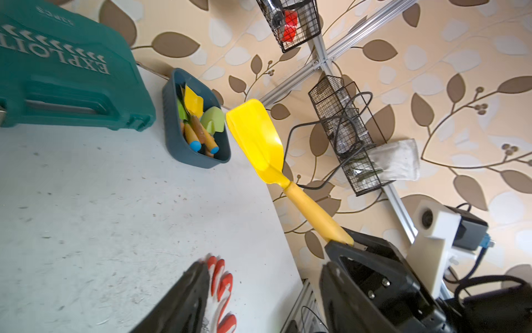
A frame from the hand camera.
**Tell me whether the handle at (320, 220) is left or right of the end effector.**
right

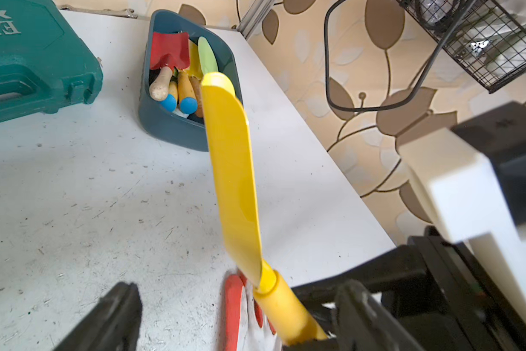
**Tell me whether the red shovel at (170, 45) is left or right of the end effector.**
left

